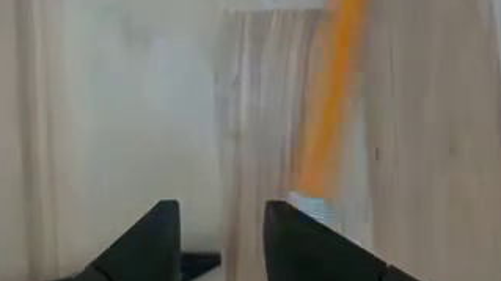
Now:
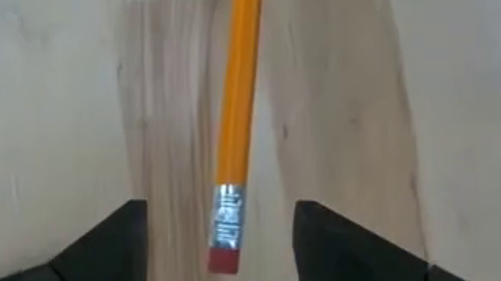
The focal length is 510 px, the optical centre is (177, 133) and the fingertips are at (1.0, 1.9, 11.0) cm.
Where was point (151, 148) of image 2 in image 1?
[242, 159]
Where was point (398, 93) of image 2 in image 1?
[497, 123]
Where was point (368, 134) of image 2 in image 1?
[462, 162]
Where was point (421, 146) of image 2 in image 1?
out of view
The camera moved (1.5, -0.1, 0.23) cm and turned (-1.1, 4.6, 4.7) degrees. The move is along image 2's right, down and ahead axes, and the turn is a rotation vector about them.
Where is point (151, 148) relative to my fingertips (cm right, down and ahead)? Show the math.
In image 1: (242, 159)
Lens distortion: small
Corrected for the turn = (242, 159) rotated by (1.1, -4.6, -4.7) degrees = (202, 145)
Parallax in x = 202 − 151 = 51 px
Pixels from centre = 202 − 177 = 25 px
Depth = (focal length × move right − pixels from centre × move ahead) / parallax = (510 × 1.5 − 25 × 0.23) / 51 = (765 − 5.75) / 51 = 759.25 / 51 = 14.9 cm
Right of the camera = (x − centre x) × depth / focal length = (151 − 177) × 14.9 / 510 = -0.8 cm
Down from the camera = (y − centre y) × depth / focal length = (148 − 133) × 14.9 / 510 = 0.4 cm
From the fingertips = (right, down, depth) − fingertips = (-0.8, 0.4, 14.9) − (1.0, 1.9, 11.0) = (-1.8, -1.5, 3.9) cm
If I closed now, would that point be between the fingertips? no
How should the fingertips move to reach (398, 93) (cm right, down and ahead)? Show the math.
In image 1: (497, 123)
Lens distortion: small
Corrected for the turn = (497, 123) rotated by (1.1, -4.6, -4.7) degrees = (441, 90)
Parallax in x = 441 − 398 = 43 px
Pixels from centre = 441 − 177 = 264 px
Depth = (focal length × move right − pixels from centre × move ahead) / parallax = (510 × 1.5 − 264 × 0.23) / 43 = (765 − 60.72) / 43 = 704.28 / 43 = 16.4 cm
Right of the camera = (x − centre x) × depth / focal length = (398 − 177) × 16.4 / 510 = 7.1 cm
Down from the camera = (y − centre y) × depth / focal length = (93 − 133) × 16.4 / 510 = -1.3 cm
From the fingertips = (right, down, depth) − fingertips = (7.1, -1.3, 16.4) − (1.0, 1.9, 11.0) = (6.1, -3.2, 5.4) cm
If I closed now, would that point be between the fingertips? no
